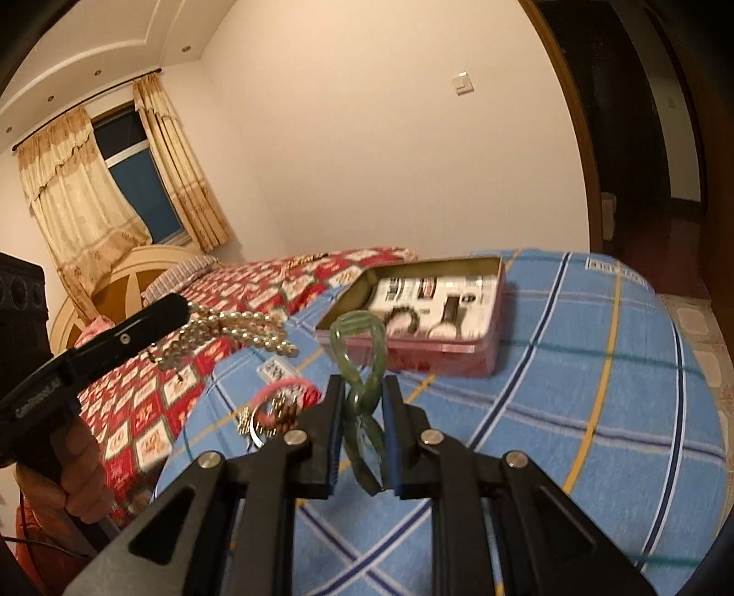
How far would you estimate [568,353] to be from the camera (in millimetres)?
195

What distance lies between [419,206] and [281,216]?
130.1 centimetres

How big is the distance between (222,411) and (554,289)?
1.394 ft

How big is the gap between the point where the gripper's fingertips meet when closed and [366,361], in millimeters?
83

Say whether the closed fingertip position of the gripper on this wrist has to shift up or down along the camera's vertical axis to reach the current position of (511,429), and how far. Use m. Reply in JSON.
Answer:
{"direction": "down", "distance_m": 0.049}

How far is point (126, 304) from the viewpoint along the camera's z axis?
1596 millimetres

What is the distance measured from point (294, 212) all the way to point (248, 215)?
1.624ft

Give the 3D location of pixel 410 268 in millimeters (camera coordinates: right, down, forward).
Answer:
(72, -62, 381)

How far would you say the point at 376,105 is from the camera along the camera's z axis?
1165 mm

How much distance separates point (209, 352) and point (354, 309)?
31.9 cm

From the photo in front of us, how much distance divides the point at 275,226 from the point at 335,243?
2.444ft

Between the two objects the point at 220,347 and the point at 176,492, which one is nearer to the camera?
the point at 176,492

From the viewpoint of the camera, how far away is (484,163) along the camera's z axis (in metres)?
1.06

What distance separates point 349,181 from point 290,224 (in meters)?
0.81

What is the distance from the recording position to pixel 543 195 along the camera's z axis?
3.173ft

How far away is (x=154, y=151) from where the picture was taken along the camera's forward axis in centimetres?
155.6

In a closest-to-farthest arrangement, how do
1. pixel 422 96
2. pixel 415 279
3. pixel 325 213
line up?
pixel 415 279, pixel 422 96, pixel 325 213

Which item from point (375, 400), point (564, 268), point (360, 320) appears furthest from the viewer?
point (564, 268)

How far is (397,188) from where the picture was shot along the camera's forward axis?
56.31 inches

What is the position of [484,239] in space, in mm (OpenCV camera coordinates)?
(643, -374, 1298)

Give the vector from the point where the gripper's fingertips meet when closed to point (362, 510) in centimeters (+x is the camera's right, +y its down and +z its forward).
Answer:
(0.2, 10.4, 3.5)

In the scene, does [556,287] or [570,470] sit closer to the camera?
[570,470]

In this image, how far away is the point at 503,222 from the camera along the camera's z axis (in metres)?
1.18

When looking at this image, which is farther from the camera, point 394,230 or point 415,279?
point 394,230

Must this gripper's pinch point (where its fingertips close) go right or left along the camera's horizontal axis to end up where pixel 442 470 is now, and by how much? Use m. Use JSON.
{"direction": "right", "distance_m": 0.021}

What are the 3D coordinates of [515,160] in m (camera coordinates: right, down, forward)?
(0.688, -0.666, 0.955)

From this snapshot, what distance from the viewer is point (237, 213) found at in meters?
2.19
